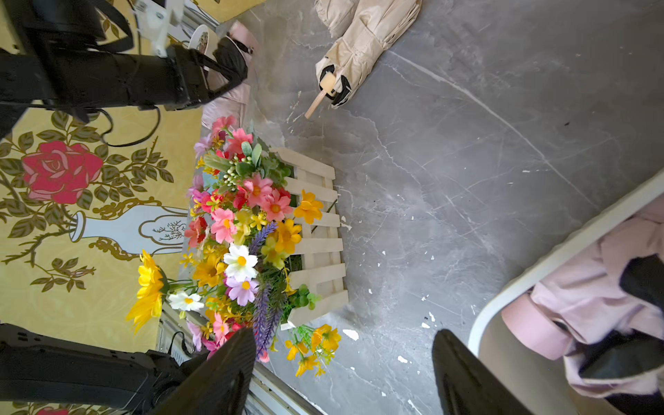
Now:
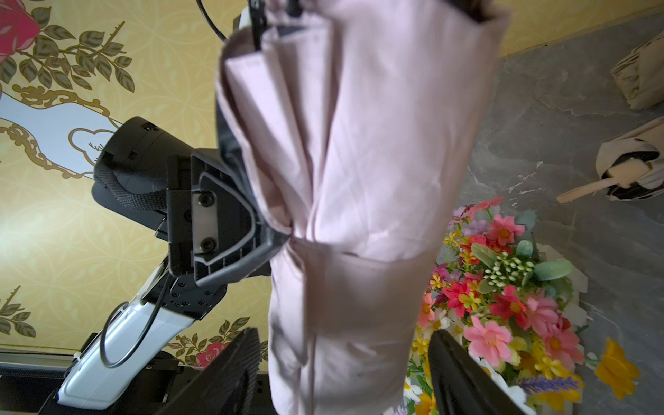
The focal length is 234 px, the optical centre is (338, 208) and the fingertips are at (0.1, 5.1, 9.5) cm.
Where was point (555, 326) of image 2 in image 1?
[269, 195]
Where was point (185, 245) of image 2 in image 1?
out of view
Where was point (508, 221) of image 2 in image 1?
[240, 133]
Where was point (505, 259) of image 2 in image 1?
[236, 161]
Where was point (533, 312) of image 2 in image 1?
[253, 191]
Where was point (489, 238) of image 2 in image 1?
[229, 151]
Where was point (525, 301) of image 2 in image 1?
[244, 185]
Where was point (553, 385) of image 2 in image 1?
[263, 234]
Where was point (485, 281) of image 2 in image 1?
[225, 184]
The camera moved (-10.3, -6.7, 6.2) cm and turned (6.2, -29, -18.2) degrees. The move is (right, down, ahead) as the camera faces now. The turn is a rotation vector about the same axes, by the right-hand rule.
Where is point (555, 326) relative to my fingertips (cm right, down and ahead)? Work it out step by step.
In image 1: (269, 195)
Lens distortion: small
Corrected for the turn = (269, 195) rotated by (-6.2, 29, 18.2) degrees = (392, 219)
Disparity in x = 392 − 555 = -163 px
Pixels from centre = 392 − 338 = 54 px
Depth = (focal length × move right − pixels from centre × move ahead) ÷ disparity = (234 × (-10.3) − 54 × 6.2) ÷ (-163) = (-2410.2 − 334.8) ÷ (-163) = -2745 ÷ (-163) = 16.8 cm
Right of the camera ≈ 15.6 cm
Down from the camera ≈ 7.9 cm
From the fingertips = (right, down, depth) − fingertips = (15.6, 7.9, 16.8) − (0.1, 5.1, 9.5) = (15.5, 2.8, 7.3) cm
Between the fingers? no
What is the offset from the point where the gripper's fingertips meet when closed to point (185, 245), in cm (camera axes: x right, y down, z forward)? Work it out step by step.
In image 1: out of view, so can't triangulate
Depth by eye ≈ 13.6 cm
Right of the camera ≈ -9.0 cm
Down from the camera ≈ 2.0 cm
From the fingertips = (right, down, depth) − fingertips = (-9.0, 2.0, 13.6) − (0.1, 5.1, 9.5) = (-9.1, -3.1, 4.1) cm
Between the fingers? no
